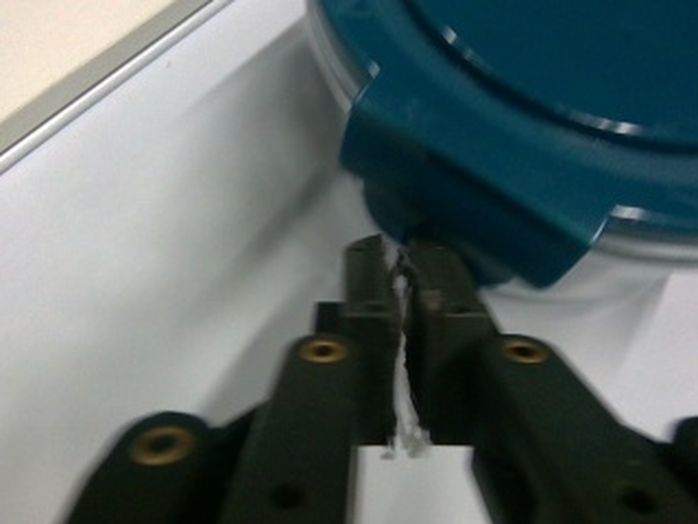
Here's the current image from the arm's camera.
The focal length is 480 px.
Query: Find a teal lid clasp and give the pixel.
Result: (456,201)
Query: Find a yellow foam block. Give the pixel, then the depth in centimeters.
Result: Can't see any yellow foam block.
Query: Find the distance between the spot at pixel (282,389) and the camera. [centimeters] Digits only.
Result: 6.4
